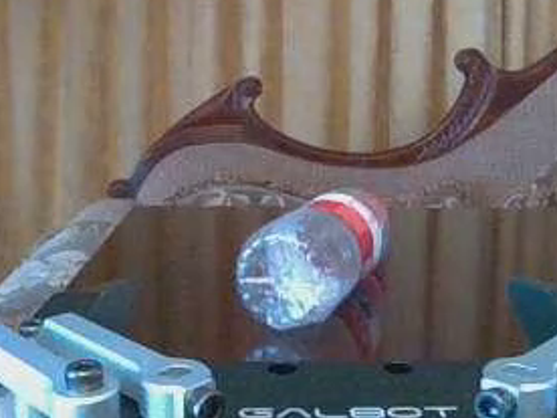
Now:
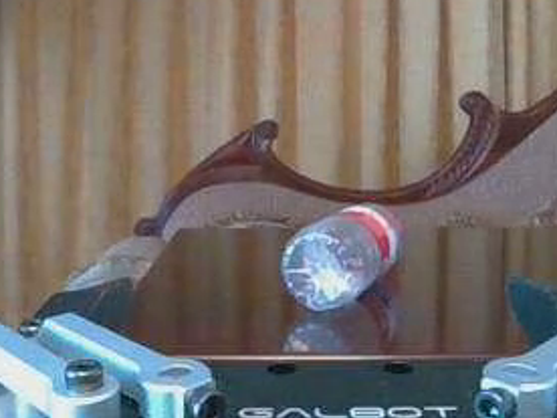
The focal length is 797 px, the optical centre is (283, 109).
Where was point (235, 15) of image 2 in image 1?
out of view
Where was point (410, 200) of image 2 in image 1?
[400, 164]
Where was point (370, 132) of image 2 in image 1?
[359, 89]
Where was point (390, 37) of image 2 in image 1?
out of view
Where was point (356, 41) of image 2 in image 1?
out of view
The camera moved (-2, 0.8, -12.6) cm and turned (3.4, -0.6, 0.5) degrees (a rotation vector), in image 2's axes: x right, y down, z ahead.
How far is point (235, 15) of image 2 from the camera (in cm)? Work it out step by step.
Same point in image 1: out of view, so can't triangulate
Estimated depth ≈ 260.5 cm
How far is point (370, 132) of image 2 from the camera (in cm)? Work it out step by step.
Same point in image 1: (359, 89)
Lens distortion: small
Without the rotation = (359, 89) rotated by (-3.4, 0.6, -0.5) degrees = (367, 136)
Shift in y = 136 − 132 = 4 px, too small to triangulate
Estimated depth ≈ 262.7 cm
